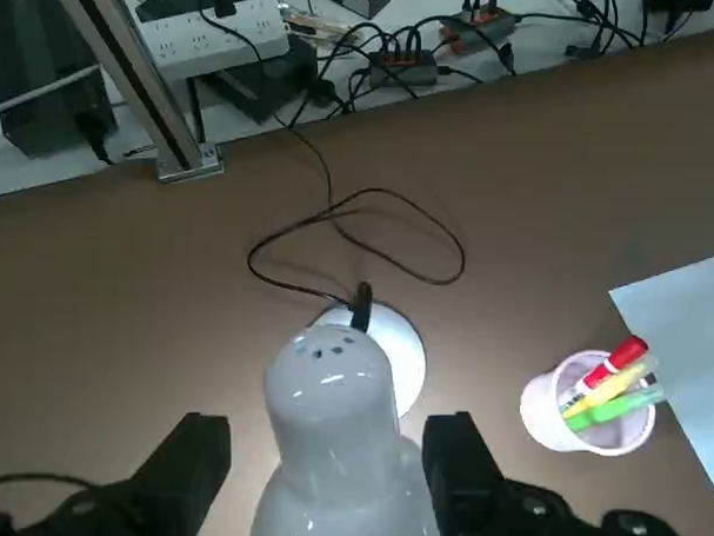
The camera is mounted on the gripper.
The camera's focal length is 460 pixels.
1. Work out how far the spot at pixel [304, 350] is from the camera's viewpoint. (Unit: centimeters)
16.8
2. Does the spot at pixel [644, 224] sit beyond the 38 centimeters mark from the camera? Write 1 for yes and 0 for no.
1
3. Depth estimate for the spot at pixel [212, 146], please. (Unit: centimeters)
60.9
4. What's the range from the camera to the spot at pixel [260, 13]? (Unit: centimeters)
60.1
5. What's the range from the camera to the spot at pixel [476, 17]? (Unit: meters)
0.668
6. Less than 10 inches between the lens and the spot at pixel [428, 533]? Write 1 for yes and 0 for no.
1
